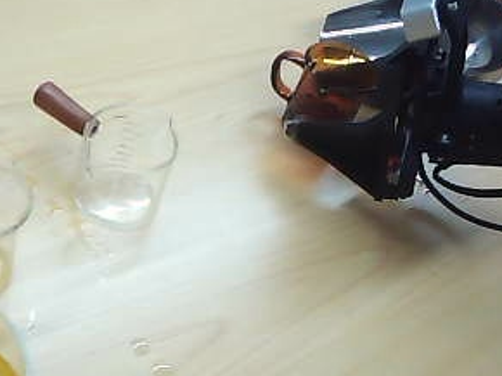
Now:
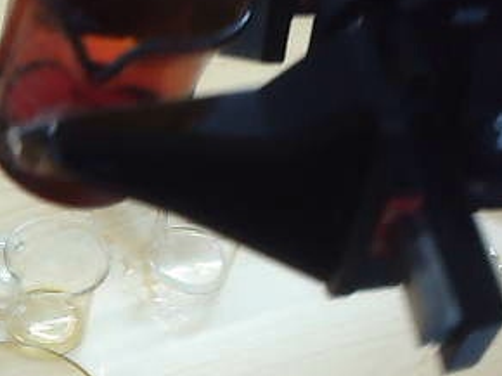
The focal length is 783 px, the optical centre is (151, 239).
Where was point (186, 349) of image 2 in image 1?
[116, 286]
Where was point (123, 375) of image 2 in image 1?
[53, 316]
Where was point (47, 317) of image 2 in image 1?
out of view
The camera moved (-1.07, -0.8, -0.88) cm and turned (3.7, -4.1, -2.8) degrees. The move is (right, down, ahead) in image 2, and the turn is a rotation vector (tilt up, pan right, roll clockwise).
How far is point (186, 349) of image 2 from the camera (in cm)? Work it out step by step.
Same point in image 1: (116, 286)
Lens distortion: small
Without the rotation = (116, 286) rotated by (-3.7, 4.1, 2.8) degrees = (169, 337)
Parallax in x = 169 − 186 = -17 px
Pixels from centre = 169 − 151 = 18 px
Depth = (focal length × move right − pixels from centre × move ahead) ÷ parallax = (783 × (-1.07) − 18 × (-0.88)) ÷ (-17) = (-837.81 − (-15.84)) ÷ (-17) = -821.97 ÷ (-17) = 48.4 cm
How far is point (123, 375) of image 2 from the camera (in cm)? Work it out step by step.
Same point in image 1: (53, 316)
Lens distortion: small
Without the rotation = (53, 316) rotated by (-3.7, 4.1, 2.8) degrees = (104, 363)
Parallax in x = 104 − 123 = -19 px
Pixels from centre = 104 − 151 = -47 px
Depth = (focal length × move right − pixels from centre × move ahead) ÷ parallax = (783 × (-1.07) − (-47) × (-0.88)) ÷ (-19) = (-837.81 − 41.36) ÷ (-19) = -879.17 ÷ (-19) = 46.3 cm
